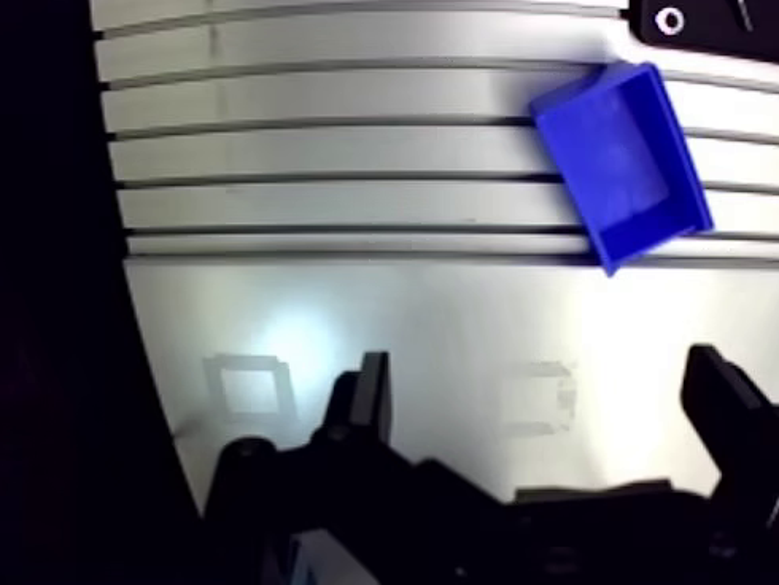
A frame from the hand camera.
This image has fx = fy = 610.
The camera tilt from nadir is 26 degrees.
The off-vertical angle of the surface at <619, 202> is 88 degrees.
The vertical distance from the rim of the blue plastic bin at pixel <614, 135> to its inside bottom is 7.2 cm.
